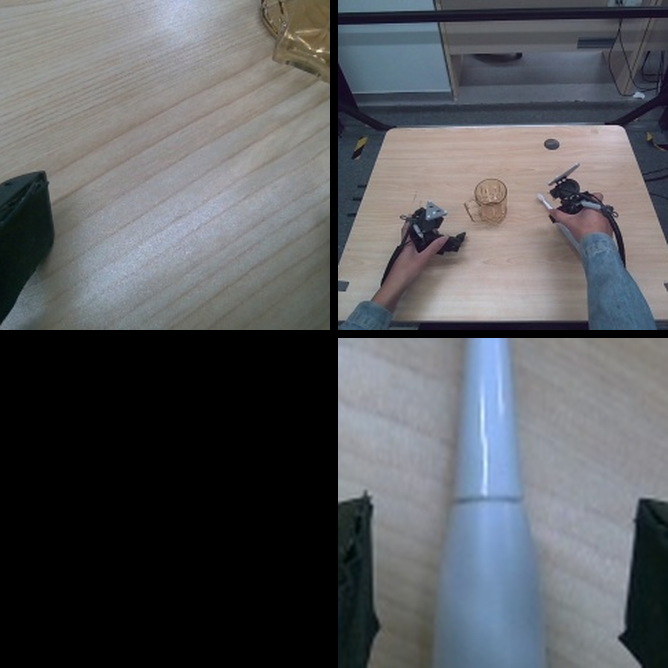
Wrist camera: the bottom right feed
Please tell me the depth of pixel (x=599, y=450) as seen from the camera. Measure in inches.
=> 6.3 inches
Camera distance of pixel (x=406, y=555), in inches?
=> 5.9 inches
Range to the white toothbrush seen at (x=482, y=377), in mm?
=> 142 millimeters
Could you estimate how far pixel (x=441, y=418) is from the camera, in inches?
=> 6.1 inches
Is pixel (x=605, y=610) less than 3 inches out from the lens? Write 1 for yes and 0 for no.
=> 0
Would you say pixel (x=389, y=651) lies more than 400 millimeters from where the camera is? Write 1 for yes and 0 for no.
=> 0
